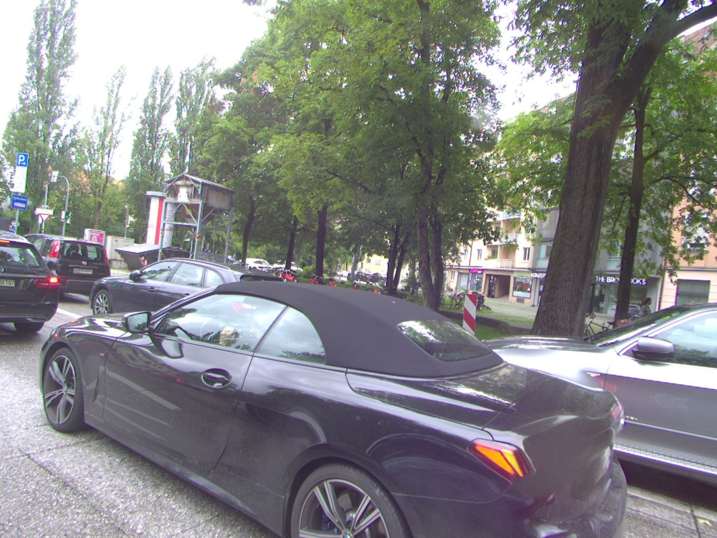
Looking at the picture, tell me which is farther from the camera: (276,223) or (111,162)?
(111,162)

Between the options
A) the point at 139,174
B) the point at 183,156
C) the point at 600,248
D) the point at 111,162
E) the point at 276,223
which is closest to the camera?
the point at 600,248

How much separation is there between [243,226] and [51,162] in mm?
35757

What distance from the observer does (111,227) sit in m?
61.0

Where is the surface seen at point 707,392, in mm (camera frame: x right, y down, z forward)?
(2789, 952, 3413)

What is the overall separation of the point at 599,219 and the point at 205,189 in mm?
15077

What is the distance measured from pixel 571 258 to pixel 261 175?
12.7 m

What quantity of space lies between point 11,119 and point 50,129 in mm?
4263

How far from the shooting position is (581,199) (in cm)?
947

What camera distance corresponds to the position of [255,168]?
1781 cm

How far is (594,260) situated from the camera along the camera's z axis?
9.40 m

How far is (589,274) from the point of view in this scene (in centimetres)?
931

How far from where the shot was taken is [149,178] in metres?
62.9

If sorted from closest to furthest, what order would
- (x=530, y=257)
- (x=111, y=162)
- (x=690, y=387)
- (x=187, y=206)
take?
(x=690, y=387), (x=187, y=206), (x=530, y=257), (x=111, y=162)

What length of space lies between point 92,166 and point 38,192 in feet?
26.5

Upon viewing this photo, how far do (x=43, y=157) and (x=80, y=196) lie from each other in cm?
788

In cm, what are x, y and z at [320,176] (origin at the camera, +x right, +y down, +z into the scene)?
(-113, -263, 1324)

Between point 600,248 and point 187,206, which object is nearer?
point 600,248

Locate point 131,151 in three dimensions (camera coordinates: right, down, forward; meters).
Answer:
(-31.32, -15.54, 62.79)

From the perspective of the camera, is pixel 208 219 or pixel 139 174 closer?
pixel 208 219

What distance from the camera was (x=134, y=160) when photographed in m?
61.5

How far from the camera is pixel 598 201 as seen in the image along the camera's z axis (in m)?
9.31

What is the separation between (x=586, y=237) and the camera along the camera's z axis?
9.28 m
